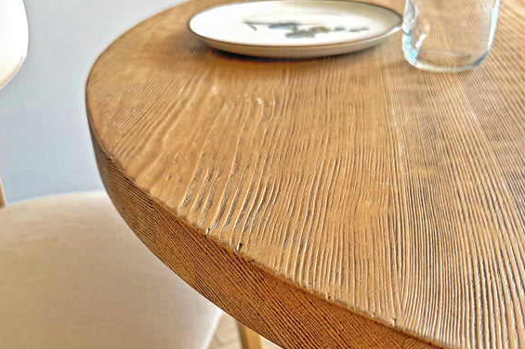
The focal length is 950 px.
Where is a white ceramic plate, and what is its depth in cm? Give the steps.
Location: (294, 26)
Opposite edges: (190, 28), (400, 24)
Apparent span = √((400 - 190)² + (28 - 24)²) = 210 px
Real span ≈ 23.1 cm
Distance = focal length × real span / apparent span = 950 × 23.1 / 210 = 104.5 cm
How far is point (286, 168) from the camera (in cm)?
77.4
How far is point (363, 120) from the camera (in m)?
0.842
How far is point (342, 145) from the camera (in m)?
0.803
